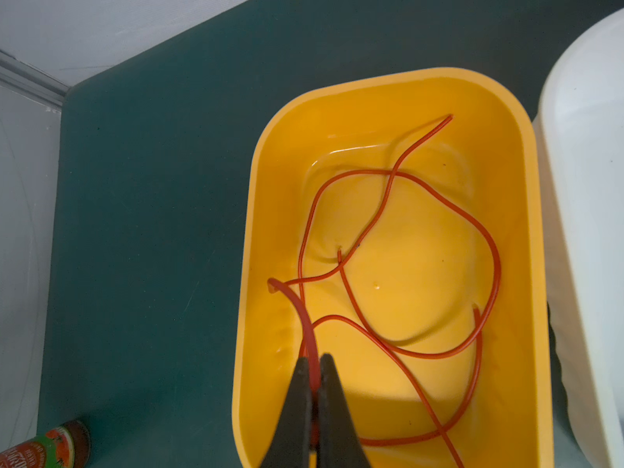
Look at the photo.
### Which one is closer up, the spot at (155,435) or the spot at (429,163)?
[a] the spot at (429,163) [b] the spot at (155,435)
a

### Which one is closer up, the spot at (605,406) or the spot at (139,397)?
[a] the spot at (139,397) [b] the spot at (605,406)
b

### Which one is closer up, the spot at (54,105) or the spot at (442,345)?
[a] the spot at (54,105) [b] the spot at (442,345)
b

